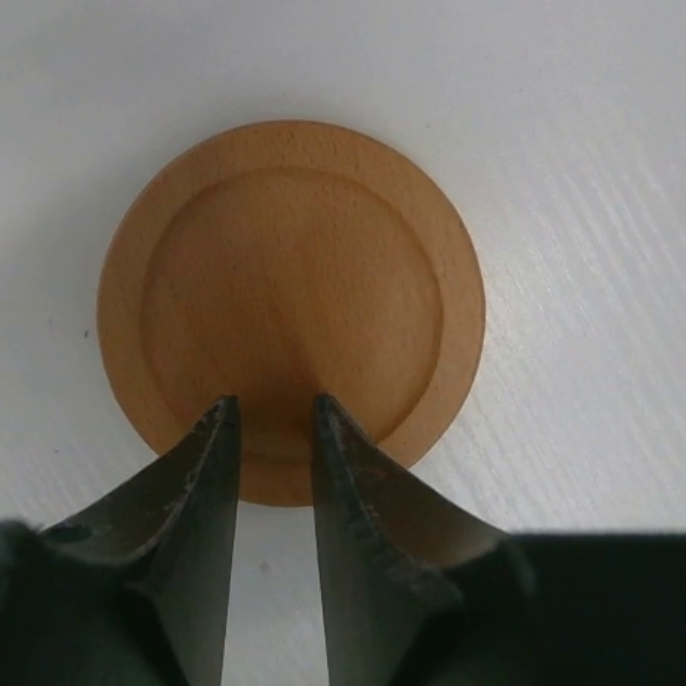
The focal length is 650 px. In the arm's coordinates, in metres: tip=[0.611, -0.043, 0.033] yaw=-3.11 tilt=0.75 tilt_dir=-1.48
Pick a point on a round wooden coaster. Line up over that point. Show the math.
Round wooden coaster: at (290, 293)
Going straight down, the gripper lands at: (275, 405)
Gap right in the image ≈ 0.004 m
Gap up in the image ≈ 0.026 m
Image right, in the arm's axes = (cos(yaw), sin(yaw)) = (cos(-3.11), sin(-3.11)) = (-1.000, -0.032)
Image up, in the arm's axes = (-sin(yaw), cos(yaw)) = (0.032, -1.000)
Move = gap right · image right + gap up · image up = 0.004 · (-1.000, -0.032) + 0.026 · (0.032, -1.000) = (-0.003, -0.026) m
Target = tip + move = (0.611, -0.043) + (-0.003, -0.026) = (0.608, -0.069) m
Distance to move = √((-0.003)² + (-0.026)²) = 0.026 m
Lined up already (within 0.02 m)? 0.026 ≥ 0.02, so no
